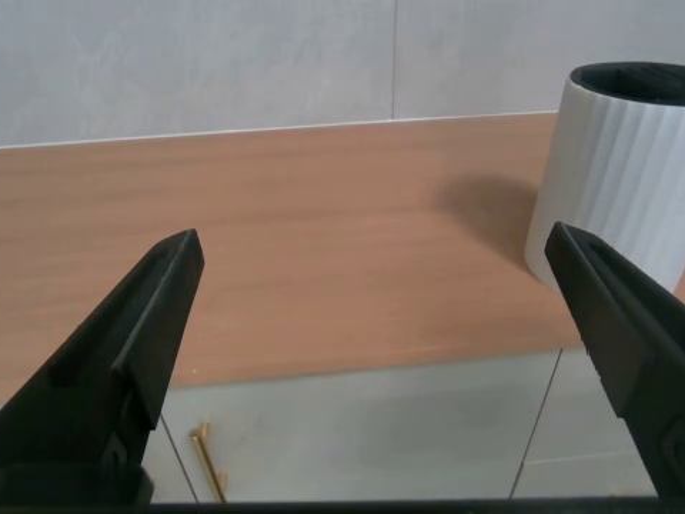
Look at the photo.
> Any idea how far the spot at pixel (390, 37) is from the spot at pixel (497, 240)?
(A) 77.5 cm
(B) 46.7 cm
B
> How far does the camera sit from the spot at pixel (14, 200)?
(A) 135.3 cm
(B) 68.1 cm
B
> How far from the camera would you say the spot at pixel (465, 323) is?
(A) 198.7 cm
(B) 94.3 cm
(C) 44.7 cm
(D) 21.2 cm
C
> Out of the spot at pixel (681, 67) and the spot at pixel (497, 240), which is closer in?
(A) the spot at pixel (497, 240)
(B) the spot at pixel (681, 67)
B
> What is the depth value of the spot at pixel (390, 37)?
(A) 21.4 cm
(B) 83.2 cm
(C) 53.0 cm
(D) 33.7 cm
B
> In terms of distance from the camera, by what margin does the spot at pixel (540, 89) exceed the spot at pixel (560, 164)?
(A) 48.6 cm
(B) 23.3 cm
A
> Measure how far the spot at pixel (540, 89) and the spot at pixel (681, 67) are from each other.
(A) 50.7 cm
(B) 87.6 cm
A
